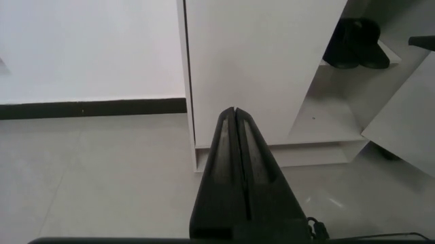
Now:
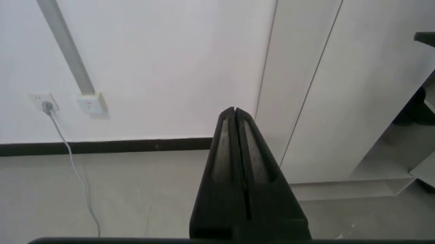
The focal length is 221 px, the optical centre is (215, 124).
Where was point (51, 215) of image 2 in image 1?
out of view
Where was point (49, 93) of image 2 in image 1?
out of view
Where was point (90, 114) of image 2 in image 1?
out of view
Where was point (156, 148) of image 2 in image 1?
[79, 112]
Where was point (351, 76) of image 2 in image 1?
out of view
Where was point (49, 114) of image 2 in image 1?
out of view
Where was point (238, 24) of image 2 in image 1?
out of view
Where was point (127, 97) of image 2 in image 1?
[19, 44]
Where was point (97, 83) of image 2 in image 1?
out of view
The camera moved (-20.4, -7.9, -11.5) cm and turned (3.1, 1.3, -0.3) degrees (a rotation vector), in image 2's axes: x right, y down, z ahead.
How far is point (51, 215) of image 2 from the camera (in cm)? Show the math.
Match in image 1: out of view, so can't triangulate
Depth by eye ≈ 60.4 cm
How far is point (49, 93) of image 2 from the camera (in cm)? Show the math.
Match in image 1: out of view, so can't triangulate
Depth by eye ≈ 56.4 cm
